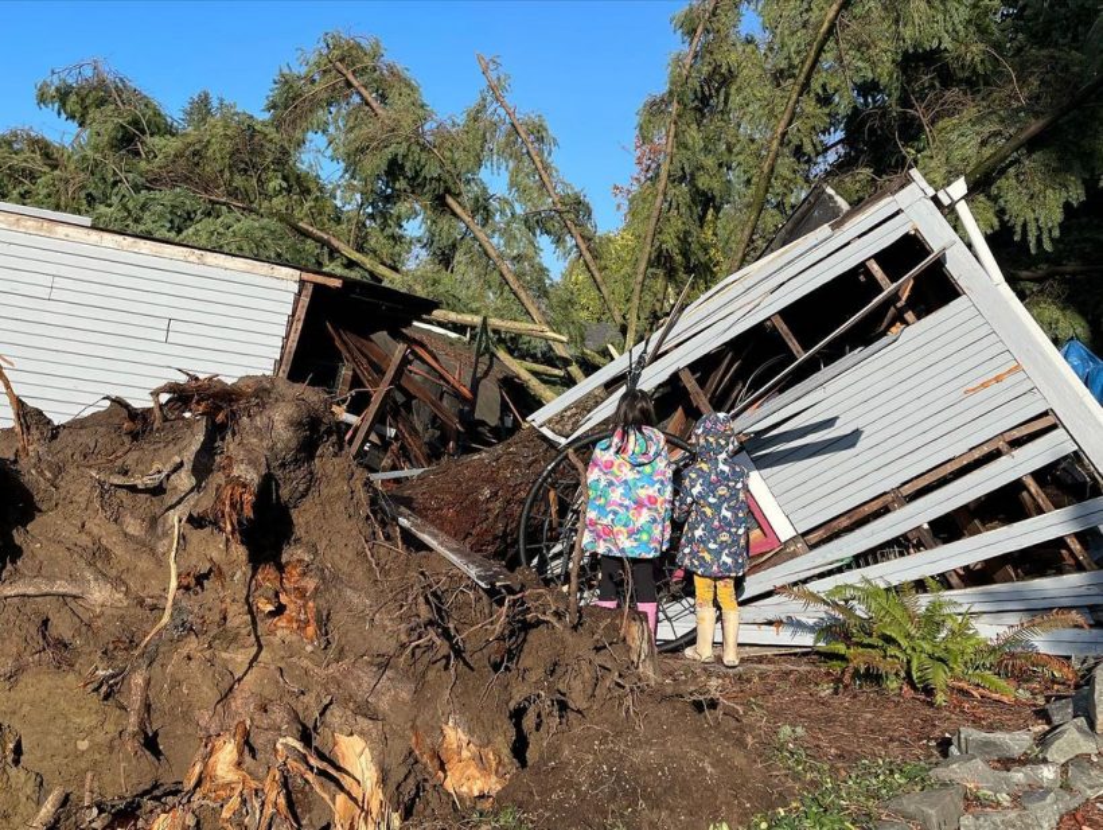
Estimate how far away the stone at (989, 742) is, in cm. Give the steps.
Edges: (953, 742), (1033, 746)
Actual span ~ 38.6 cm
Span in pixels = sqrt((1033 - 953)**2 + (746 - 742)**2) = 80 px
Focal length ~ 1030 px
Depth = focal length * actual span / span in pixels = 1030 * 38.6 / 80 = 497.0 cm
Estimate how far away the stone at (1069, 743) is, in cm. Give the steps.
Edges: (1039, 755), (1098, 737)
Actual span ~ 29.4 cm
Span in pixels = sqrt((1098 - 1039)**2 + (755 - 737)**2) = 62 px
Depth = focal length * actual span / span in pixels = 1030 * 29.4 / 62 = 488.4 cm
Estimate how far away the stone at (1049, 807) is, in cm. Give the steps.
Edges: (1020, 807), (1085, 800)
Actual span ~ 28.0 cm
Span in pixels = sqrt((1085 - 1020)**2 + (807 - 800)**2) = 65 px
Depth = focal length * actual span / span in pixels = 1030 * 28.0 / 65 = 443.7 cm
